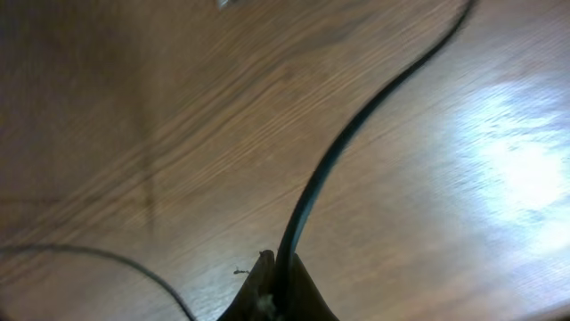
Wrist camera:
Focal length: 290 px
Is the spot at 375,53 set back farther from the camera than the spot at 352,177?
=> No
please estimate depth for the spot at 171,223
[centimetres] No need to be exact. Reply in plain English.
=> 26 cm or so.
Taking depth into account, what's the distance between the spot at 94,41 and the spot at 166,127? [centimetres] No need to be exact. Reply in plain English.
=> Roughly 8 cm.
Give an estimate of the distance between the spot at 375,53 and the spot at 352,177. [centimetres] No need to be exact. Reply in plain English.
=> My estimate is 9 cm.
does the spot at 569,124 exceed 40 cm in distance from the camera
=> No
